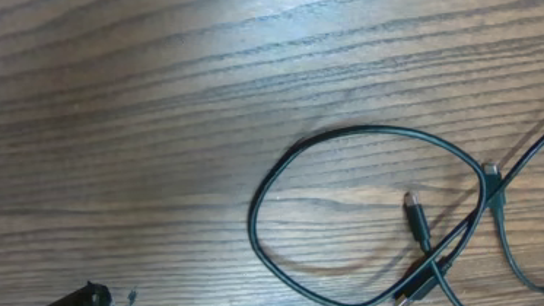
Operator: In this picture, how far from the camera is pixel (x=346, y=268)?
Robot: approximately 300 mm
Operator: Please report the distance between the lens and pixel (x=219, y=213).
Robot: approximately 282 mm
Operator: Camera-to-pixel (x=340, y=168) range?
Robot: approximately 284 mm
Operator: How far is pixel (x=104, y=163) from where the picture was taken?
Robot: approximately 268 mm
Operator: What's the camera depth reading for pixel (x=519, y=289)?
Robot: approximately 321 mm
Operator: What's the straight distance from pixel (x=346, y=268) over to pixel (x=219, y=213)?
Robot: approximately 88 mm
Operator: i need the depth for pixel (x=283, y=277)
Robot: approximately 291 mm
